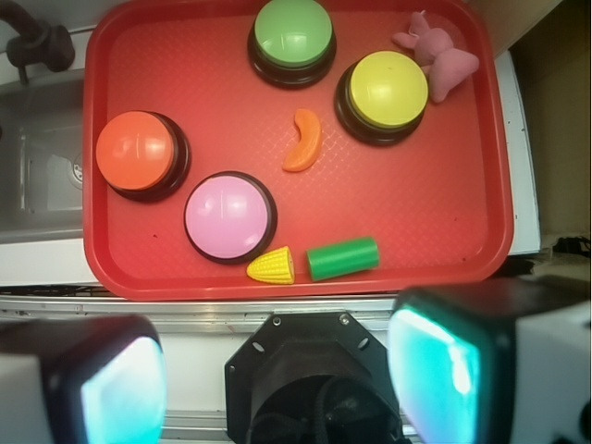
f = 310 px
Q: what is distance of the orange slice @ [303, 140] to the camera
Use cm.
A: 29.0
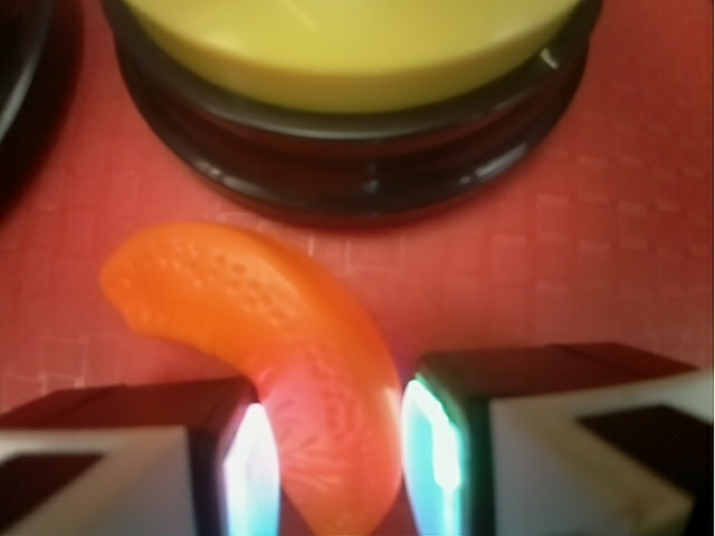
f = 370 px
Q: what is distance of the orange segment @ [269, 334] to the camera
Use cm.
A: 5.9
